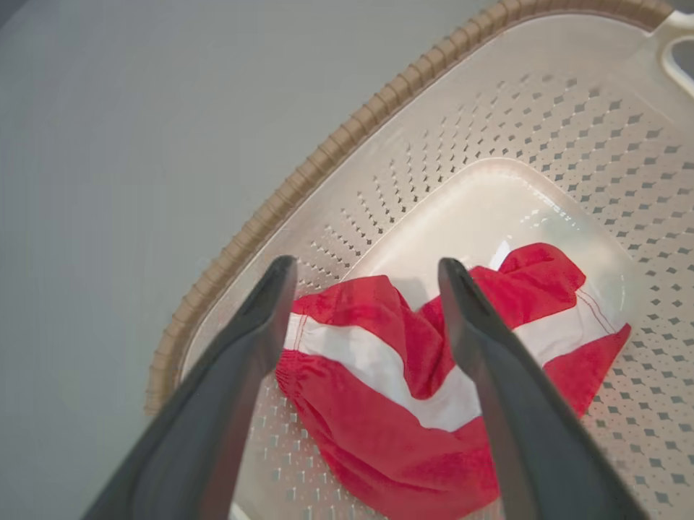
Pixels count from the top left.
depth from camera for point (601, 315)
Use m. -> ~0.240m
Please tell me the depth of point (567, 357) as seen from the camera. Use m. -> ~0.238m
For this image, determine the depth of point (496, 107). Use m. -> ~0.199m
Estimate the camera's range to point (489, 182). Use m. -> ~0.254m
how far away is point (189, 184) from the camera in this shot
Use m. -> ~0.308m
